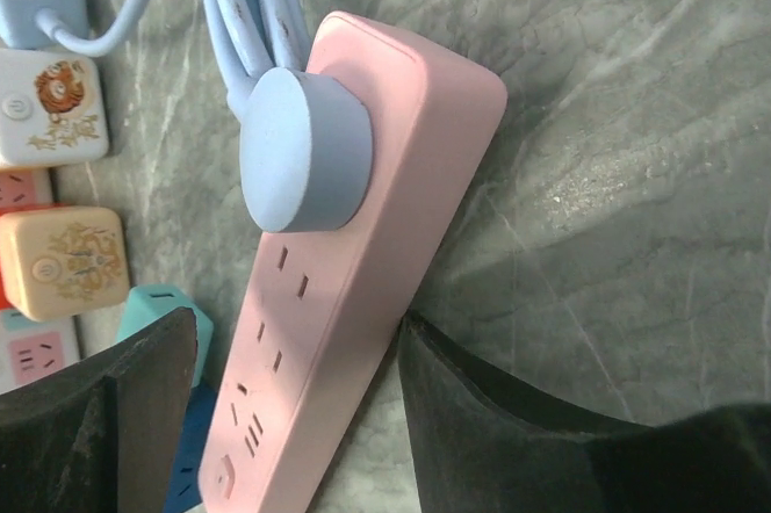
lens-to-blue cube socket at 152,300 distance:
0.225m
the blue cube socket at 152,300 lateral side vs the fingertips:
left
